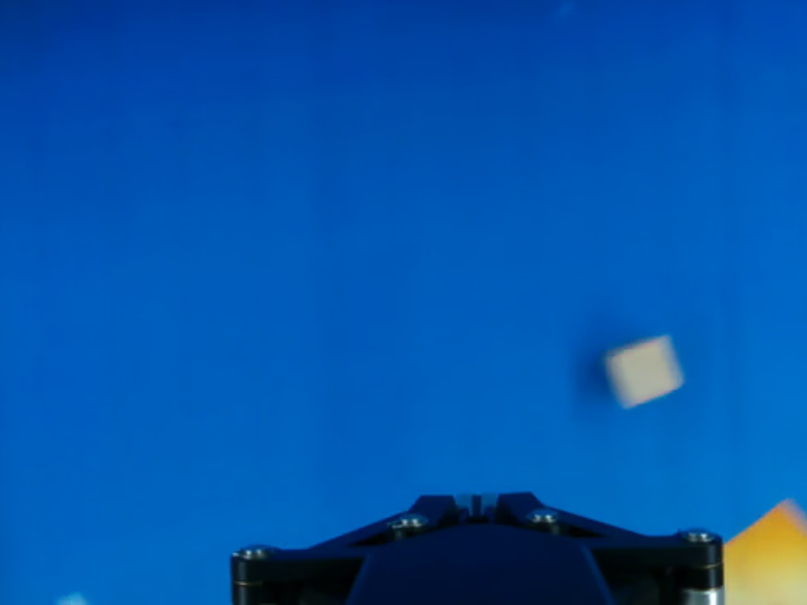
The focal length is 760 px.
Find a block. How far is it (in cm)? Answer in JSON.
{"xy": [641, 363], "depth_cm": 42.9}
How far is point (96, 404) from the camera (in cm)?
44.1
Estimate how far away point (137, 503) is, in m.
0.44
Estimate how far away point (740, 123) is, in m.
0.46
